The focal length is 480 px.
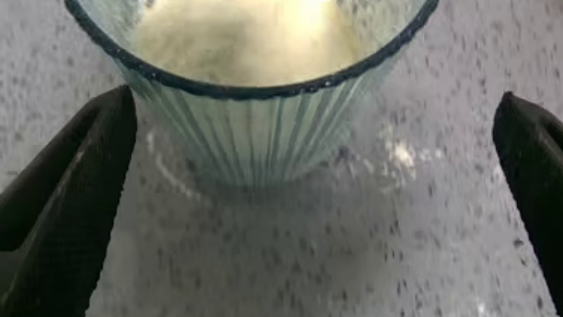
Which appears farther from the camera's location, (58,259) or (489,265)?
(489,265)

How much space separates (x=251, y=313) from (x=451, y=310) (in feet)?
0.237

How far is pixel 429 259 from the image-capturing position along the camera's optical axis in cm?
18.4

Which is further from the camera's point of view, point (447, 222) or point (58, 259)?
point (447, 222)

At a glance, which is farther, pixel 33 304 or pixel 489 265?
pixel 489 265

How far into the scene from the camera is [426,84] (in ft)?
0.668

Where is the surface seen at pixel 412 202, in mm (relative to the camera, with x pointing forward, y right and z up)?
(189, 51, -17)

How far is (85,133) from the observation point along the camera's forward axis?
9.7 centimetres

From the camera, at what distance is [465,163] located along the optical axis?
0.195 m

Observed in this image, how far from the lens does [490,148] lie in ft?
0.645

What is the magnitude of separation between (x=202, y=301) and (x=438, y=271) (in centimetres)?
8.7

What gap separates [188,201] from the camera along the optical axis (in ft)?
0.612

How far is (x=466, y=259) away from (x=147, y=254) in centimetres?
11.9

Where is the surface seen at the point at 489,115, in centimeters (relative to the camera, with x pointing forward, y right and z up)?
(20.1, 8.6, 1.8)

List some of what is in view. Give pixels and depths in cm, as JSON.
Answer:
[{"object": "cup", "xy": [251, 135], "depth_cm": 11.6}]

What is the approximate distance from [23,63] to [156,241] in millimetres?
97

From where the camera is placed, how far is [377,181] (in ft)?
0.627

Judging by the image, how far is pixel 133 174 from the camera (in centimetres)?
18.9
